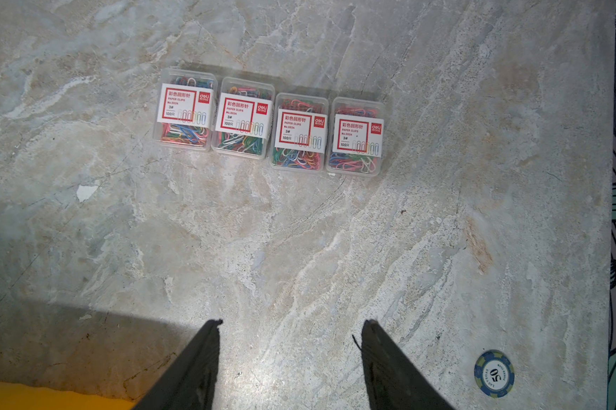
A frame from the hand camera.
Figure out whether the poker chip located at (494, 368) lies left or right of the hand. Reply in plain English. Easy: right.
In the direction the gripper is pointing, how far off is the poker chip located at (494, 368), in m? Reply in plain English. 0.083 m.
